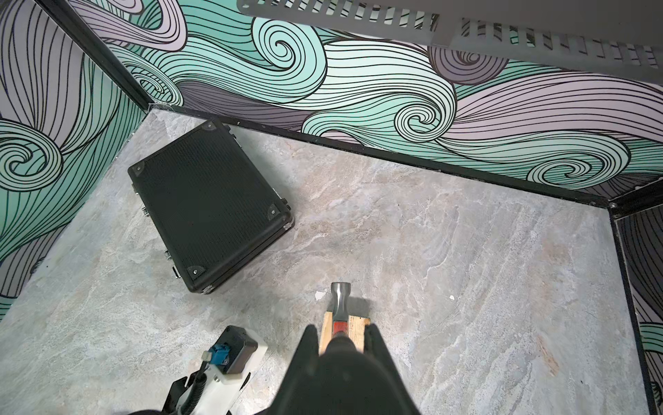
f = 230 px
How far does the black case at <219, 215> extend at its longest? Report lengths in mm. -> close to 301 millimetres
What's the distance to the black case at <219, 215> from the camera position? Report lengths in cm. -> 44.0 centimetres.
